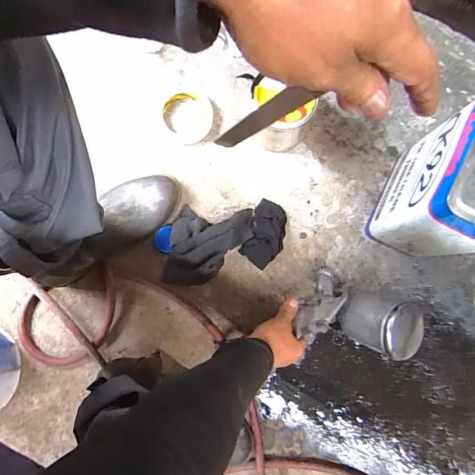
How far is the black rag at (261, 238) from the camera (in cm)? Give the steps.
Opposite edges: (278, 204), (254, 265)
Actual span ≈ 11.4 cm
Apparent span = √((278 − 254)² + (265 − 204)²) = 66 px
Focal length ≈ 350 px
Distance from the camera = focal length × actual span / apparent span = 350 × 11.4 / 66 = 60.5 cm
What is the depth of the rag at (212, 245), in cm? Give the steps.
Opposite edges: (169, 234), (252, 234)
Actual span ≈ 14.0 cm
Apparent span = 252 − 169 = 83 px
Distance from the camera = focal length × actual span / apparent span = 350 × 14.0 / 83 = 59.0 cm
